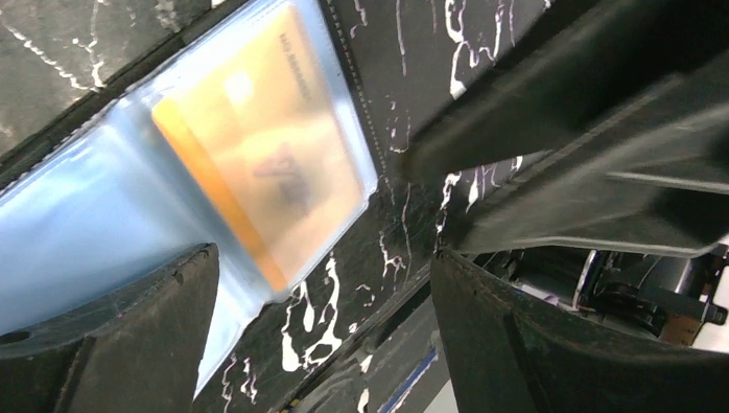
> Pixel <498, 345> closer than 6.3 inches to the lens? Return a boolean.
true
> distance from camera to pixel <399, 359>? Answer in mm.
around 318 millimetres
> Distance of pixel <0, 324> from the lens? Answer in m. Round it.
around 0.10 metres
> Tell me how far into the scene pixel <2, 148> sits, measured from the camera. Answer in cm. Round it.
around 9 centimetres
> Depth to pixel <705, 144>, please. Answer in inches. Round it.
around 5 inches
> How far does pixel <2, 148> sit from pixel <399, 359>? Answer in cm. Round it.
around 27 centimetres
